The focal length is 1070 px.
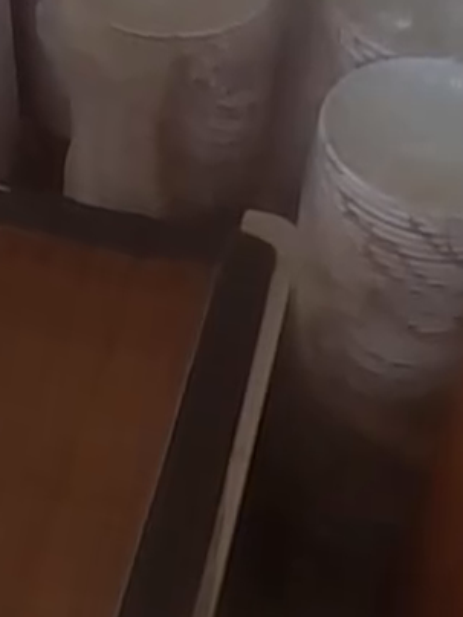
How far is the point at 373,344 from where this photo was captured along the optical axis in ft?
2.71

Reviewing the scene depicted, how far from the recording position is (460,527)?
0.93 meters

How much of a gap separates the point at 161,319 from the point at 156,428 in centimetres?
9.5

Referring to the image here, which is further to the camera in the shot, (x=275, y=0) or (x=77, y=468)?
(x=275, y=0)

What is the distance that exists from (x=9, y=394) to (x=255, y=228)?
9.79 inches

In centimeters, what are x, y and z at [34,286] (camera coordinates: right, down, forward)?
(-15.6, -1.8, 84.6)

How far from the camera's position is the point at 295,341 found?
86.4 cm

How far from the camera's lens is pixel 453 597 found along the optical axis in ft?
3.21

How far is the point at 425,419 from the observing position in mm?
868

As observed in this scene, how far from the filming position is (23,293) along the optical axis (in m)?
0.84

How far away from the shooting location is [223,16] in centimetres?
97.2

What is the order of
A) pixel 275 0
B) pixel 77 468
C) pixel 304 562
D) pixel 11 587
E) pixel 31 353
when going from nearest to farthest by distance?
1. pixel 11 587
2. pixel 77 468
3. pixel 31 353
4. pixel 275 0
5. pixel 304 562

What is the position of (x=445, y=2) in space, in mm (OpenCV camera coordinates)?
(191, -273, 946)

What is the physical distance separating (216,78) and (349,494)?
0.40 metres

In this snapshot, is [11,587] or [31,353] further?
[31,353]

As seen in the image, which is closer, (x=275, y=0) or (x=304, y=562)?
(x=275, y=0)

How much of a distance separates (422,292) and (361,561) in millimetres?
351

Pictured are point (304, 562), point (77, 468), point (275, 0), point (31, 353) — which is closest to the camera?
point (77, 468)

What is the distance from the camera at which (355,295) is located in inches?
31.19

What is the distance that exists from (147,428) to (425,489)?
11.18 inches

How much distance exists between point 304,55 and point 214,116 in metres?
0.10

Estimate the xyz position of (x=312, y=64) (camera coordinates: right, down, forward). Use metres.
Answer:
(0.067, -0.203, 0.886)

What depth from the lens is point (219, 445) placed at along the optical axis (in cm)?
87.3
